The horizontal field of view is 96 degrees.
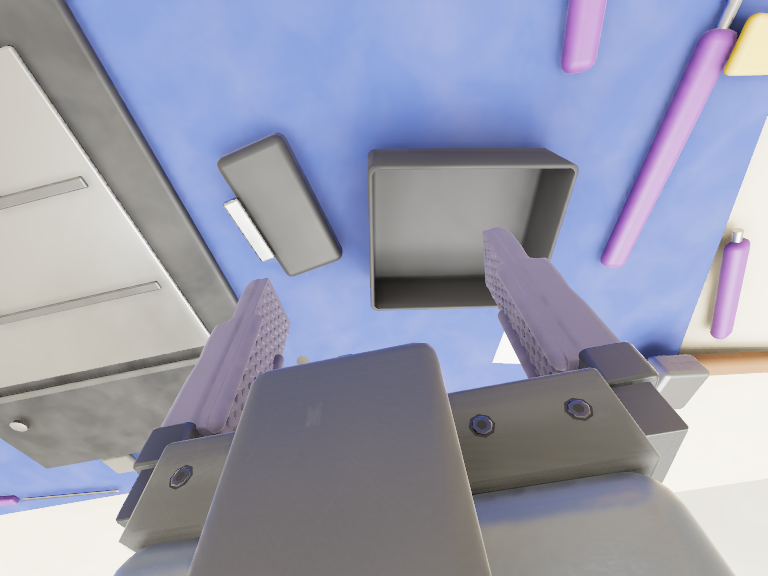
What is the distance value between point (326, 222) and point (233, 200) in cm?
6.4

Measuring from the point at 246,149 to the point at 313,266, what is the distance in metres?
0.094

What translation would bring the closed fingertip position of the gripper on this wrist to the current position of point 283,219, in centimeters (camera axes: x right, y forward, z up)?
(-7.0, 9.1, 4.6)

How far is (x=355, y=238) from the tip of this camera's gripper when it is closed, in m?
0.129

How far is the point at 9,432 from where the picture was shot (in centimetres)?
38.5

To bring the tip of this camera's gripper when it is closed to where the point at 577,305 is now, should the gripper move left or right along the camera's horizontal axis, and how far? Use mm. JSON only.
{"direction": "right", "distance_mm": 57}

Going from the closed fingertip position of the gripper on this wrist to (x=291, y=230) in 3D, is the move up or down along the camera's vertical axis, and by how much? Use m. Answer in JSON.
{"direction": "up", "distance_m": 0.039}

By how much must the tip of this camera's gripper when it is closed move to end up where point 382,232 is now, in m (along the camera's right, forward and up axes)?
(0.001, 0.117, 0.040)

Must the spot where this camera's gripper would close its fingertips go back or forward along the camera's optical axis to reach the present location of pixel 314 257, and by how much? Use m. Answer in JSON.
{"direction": "forward", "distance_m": 0.109}

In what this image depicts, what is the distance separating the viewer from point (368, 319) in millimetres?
328

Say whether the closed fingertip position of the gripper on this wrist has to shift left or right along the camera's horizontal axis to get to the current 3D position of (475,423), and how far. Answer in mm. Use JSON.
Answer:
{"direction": "right", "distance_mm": 19}

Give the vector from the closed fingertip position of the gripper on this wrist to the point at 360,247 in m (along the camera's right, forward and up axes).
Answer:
(-0.017, 0.127, 0.030)

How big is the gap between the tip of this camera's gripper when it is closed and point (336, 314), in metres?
0.173

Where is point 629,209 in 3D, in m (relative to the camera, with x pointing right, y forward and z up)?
(0.189, 0.266, 0.060)

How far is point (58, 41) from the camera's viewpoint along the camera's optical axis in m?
0.194

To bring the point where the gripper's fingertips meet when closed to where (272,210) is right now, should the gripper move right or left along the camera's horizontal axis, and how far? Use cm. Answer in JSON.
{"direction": "left", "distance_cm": 7.7}

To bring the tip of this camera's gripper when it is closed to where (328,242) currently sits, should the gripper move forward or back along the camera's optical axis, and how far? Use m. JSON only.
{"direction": "forward", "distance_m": 0.103}

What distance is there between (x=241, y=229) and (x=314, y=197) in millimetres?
56

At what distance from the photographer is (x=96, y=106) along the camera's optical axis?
0.212 meters

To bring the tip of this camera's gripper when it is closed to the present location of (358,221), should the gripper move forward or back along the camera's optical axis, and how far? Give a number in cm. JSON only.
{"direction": "forward", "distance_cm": 11.4}
